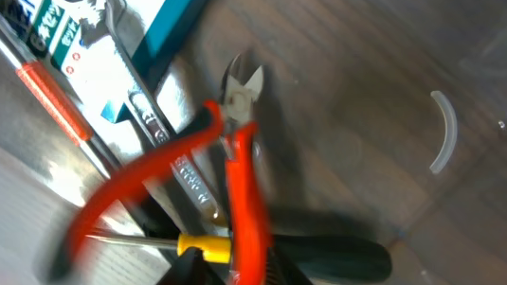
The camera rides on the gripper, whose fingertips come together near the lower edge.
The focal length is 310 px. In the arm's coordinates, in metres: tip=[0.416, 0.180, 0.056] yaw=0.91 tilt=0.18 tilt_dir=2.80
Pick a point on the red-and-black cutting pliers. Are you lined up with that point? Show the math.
Red-and-black cutting pliers: at (226, 120)
Where the gripper would land: (233, 223)
Error right in the image ≈ -0.004 m
Error up in the image ≈ 0.040 m
Image right, in the arm's axes = (cos(yaw), sin(yaw)) = (cos(0.91), sin(0.91)) = (0.614, 0.790)
Image up, in the arm's axes = (-sin(yaw), cos(yaw)) = (-0.790, 0.614)
Move = error right × image right + error up × image up = -0.004 × (0.614, 0.790) + 0.040 × (-0.790, 0.614) = (-0.034, 0.021) m
Target = tip + move = (0.416, 0.180) + (-0.034, 0.021) = (0.382, 0.201) m
Distance to move = √((-0.034)² + 0.021²) = 0.040 m
Lined up (within 0.02 m)? 0.040 ≥ 0.02, so no
